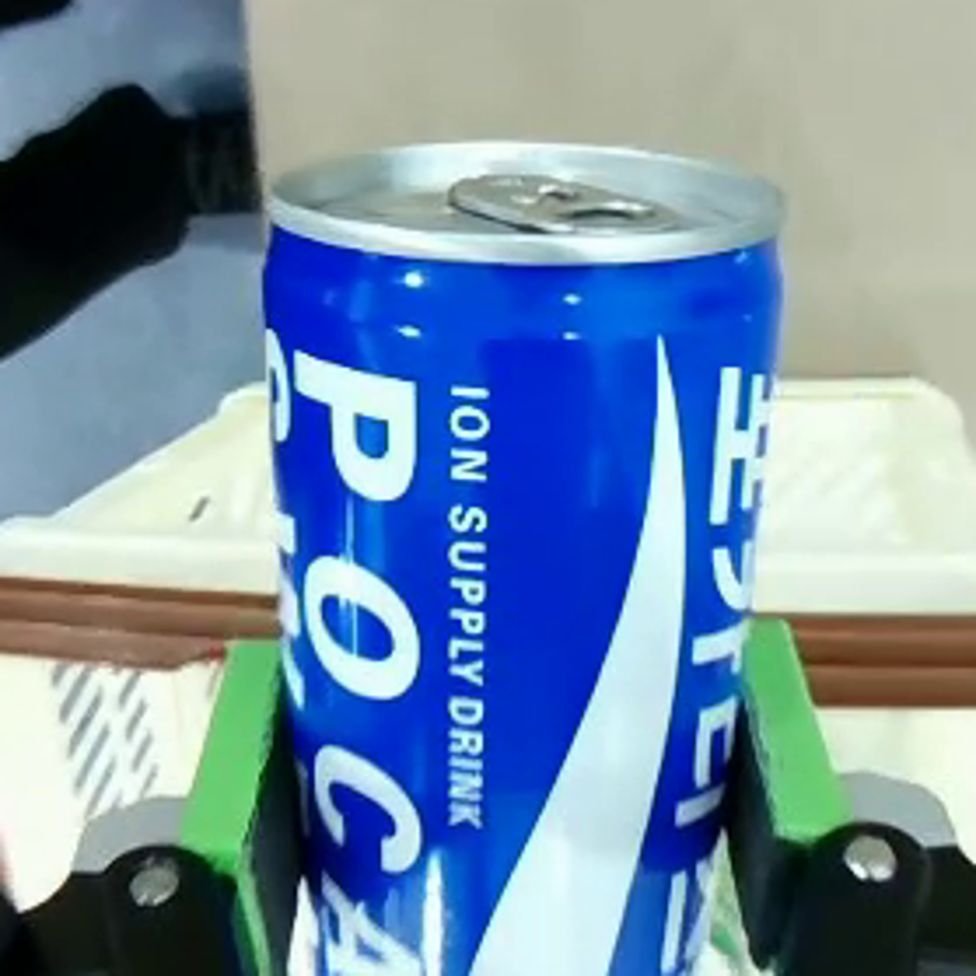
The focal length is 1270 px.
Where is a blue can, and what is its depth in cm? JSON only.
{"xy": [522, 337], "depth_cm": 10.3}
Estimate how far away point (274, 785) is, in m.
0.122
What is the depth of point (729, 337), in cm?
11.0
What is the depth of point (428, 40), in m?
0.412
